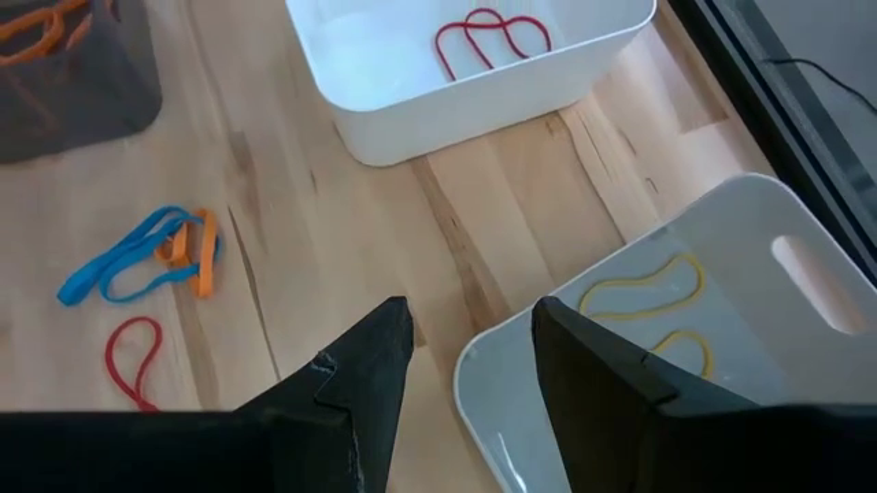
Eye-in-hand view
Which border of the image, right or left, is farther from the dark translucent basket at (80, 96)?
right
Which side of the frame, left or right, is free of the dark translucent basket at (80, 96)?
right
